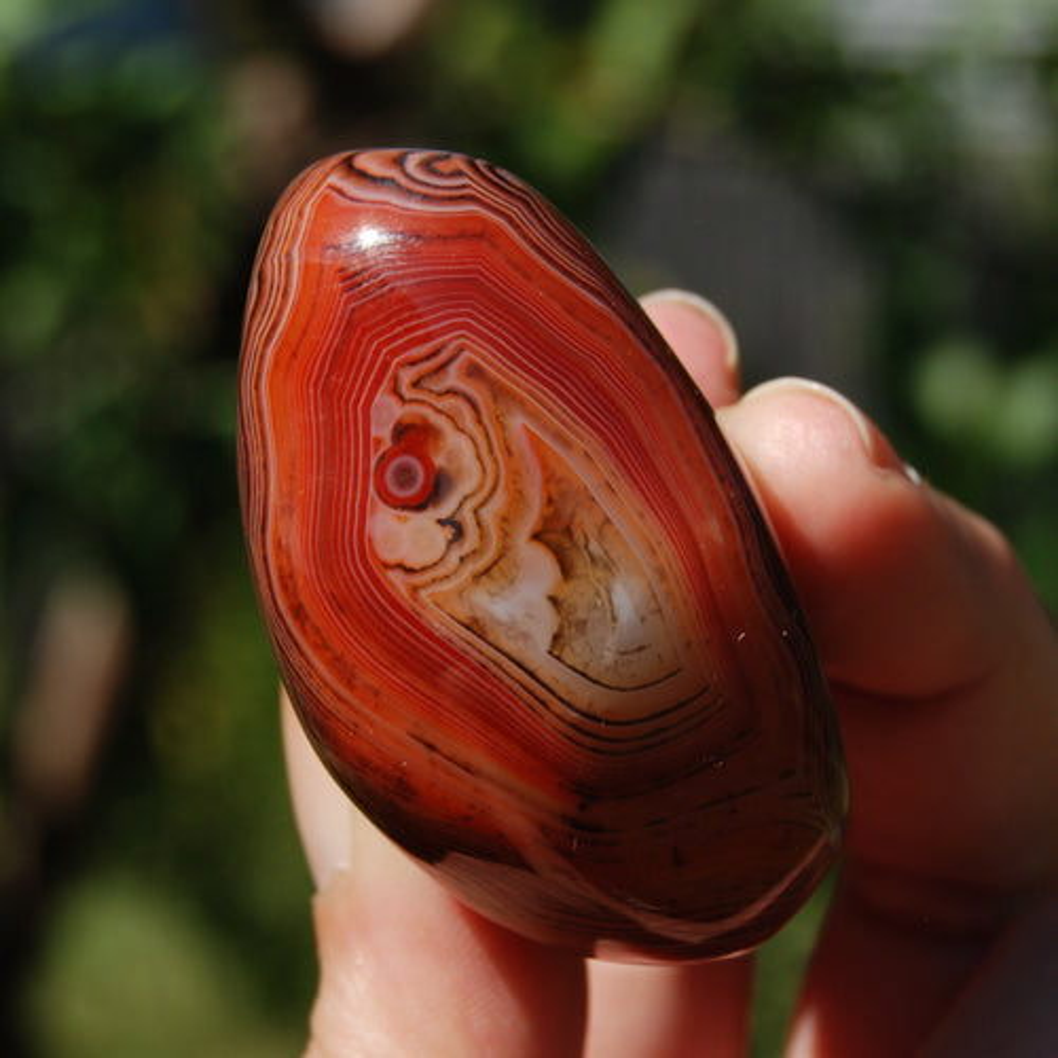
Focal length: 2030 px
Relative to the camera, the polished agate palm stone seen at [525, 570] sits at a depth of 14.2 cm.
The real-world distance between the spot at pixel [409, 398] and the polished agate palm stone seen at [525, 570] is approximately 1.5 cm.
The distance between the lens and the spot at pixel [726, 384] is 18.6 cm.
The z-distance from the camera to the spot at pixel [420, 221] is 14.6 cm.
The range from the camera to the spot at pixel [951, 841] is 19.2 cm.
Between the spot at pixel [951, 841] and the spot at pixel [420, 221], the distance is 8.4 cm.
